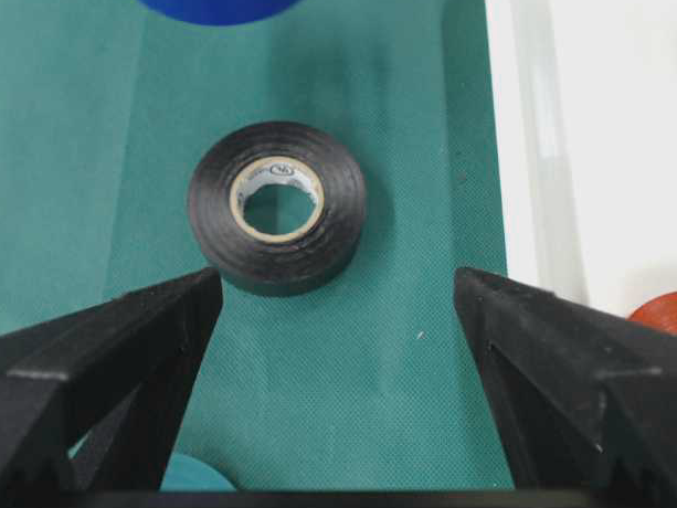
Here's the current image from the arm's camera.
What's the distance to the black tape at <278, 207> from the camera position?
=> 29.8cm
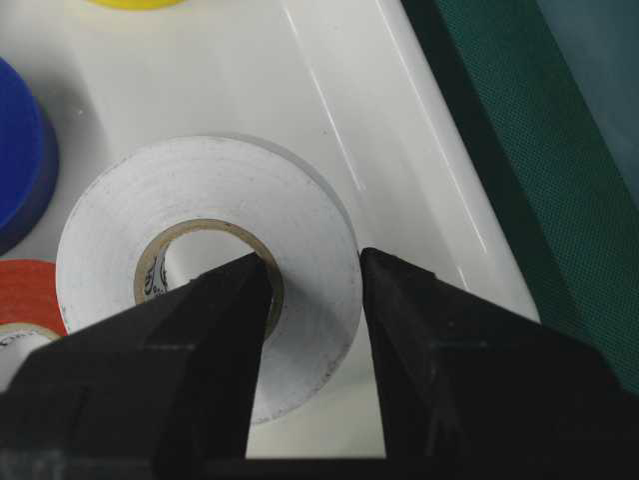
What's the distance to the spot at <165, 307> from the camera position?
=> 10.9cm
